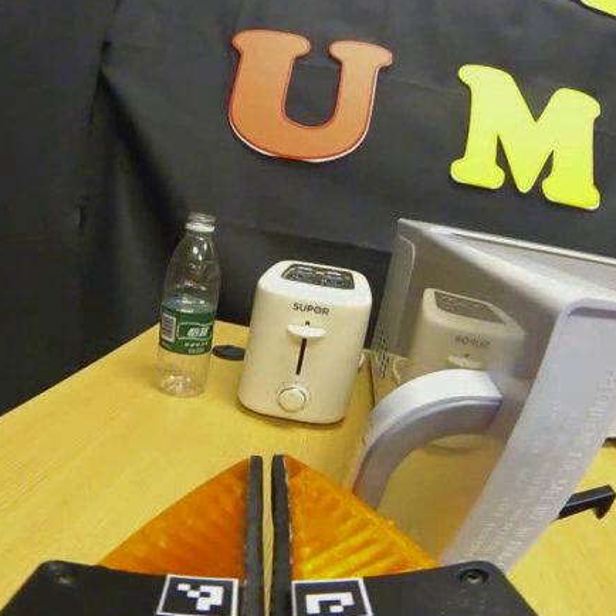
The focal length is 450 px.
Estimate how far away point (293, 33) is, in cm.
81.1
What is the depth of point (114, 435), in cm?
35.5
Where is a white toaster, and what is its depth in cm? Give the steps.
Position in the image: (310, 310)
Edges: (250, 331), (360, 352)
Size in the image = √((360 - 250)² + (352 - 331)²) = 112 px
Physical size ≈ 10.9 cm
Depth = focal length × physical size / size in the image = 450 × 10.9 / 112 = 43.8 cm
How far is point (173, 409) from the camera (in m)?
0.425
